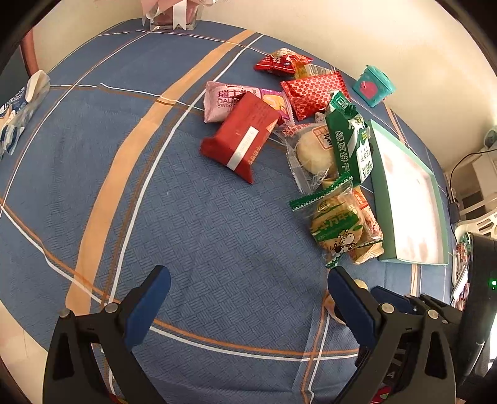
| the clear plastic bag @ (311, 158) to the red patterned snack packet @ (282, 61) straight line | 7 in |
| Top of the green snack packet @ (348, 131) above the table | 3 in |
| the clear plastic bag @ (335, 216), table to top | 2 in |
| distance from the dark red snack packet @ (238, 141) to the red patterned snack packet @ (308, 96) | 6 in |
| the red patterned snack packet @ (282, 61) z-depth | 9 in |
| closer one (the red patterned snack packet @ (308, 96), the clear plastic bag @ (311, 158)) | the clear plastic bag |
